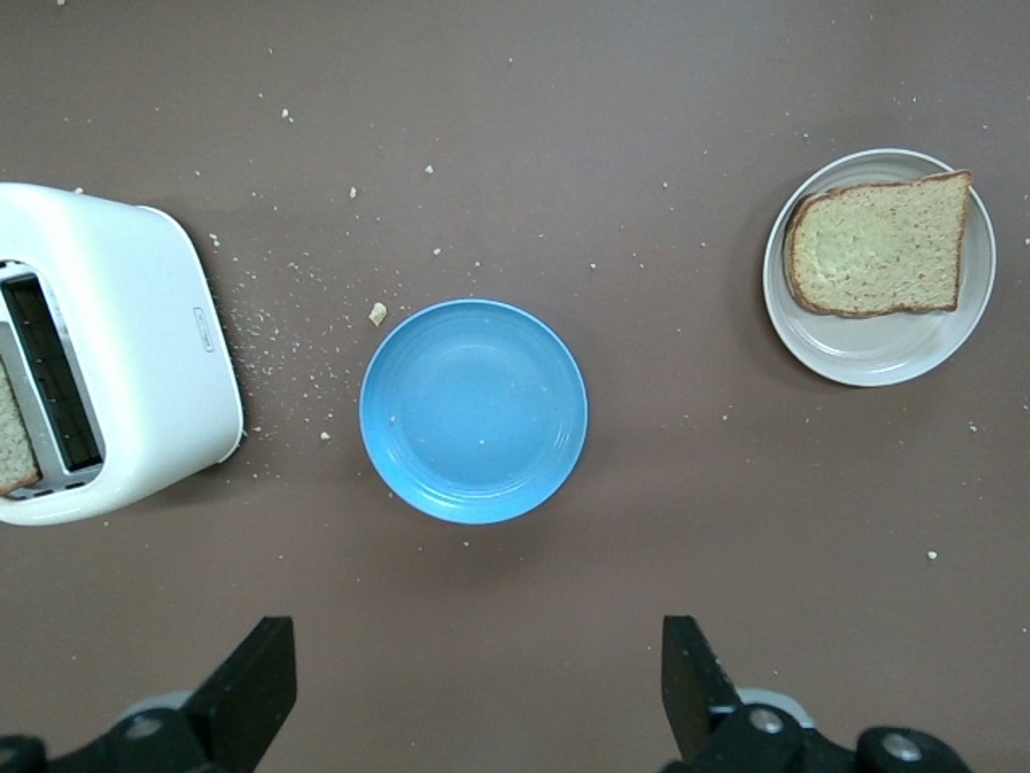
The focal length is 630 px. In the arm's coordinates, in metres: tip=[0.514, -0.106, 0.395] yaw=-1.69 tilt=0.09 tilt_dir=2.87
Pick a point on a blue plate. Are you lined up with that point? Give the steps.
Blue plate: pixel (473, 393)
Going straight down, the gripper lands at: (514, 386)
Error right in the image ≈ -0.036 m
Error up in the image ≈ -0.006 m
Image right, in the arm's axes = (cos(yaw), sin(yaw)) = (cos(-1.69), sin(-1.69)) = (-0.119, -0.993)
Image up, in the arm's axes = (-sin(yaw), cos(yaw)) = (0.993, -0.119)
Move = error right × image right + error up × image up = -0.036 × (-0.119, -0.993) + (-0.006) × (0.993, -0.119) = (-0.002, 0.036) m
New position = tip + move = (0.514, -0.106) + (-0.002, 0.036) = (0.512, -0.070) m
Length of the move = √((-0.002)² + 0.036²) = 0.036 m
Lined up (within 0.02 m)? 0.036 ≥ 0.02, so no
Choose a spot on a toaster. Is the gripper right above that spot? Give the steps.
Toaster: pixel (113, 342)
Going straight down, the gripper lands at: (514, 386)
Error right in the image ≈ -0.261 m
Error up in the image ≈ 0.056 m
Image right, in the arm's axes = (cos(yaw), sin(yaw)) = (cos(-1.69), sin(-1.69)) = (-0.119, -0.993)
Image up, in the arm's axes = (-sin(yaw), cos(yaw)) = (0.993, -0.119)
Move = error right × image right + error up × image up = -0.261 × (-0.119, -0.993) + 0.056 × (0.993, -0.119) = (0.087, 0.253) m
New position = tip + move = (0.514, -0.106) + (0.087, 0.253) = (0.601, 0.147) m
Length of the move = √(0.087² + 0.253²) = 0.268 m
Lined up (within 0.02 m)? 0.268 ≥ 0.02, so no
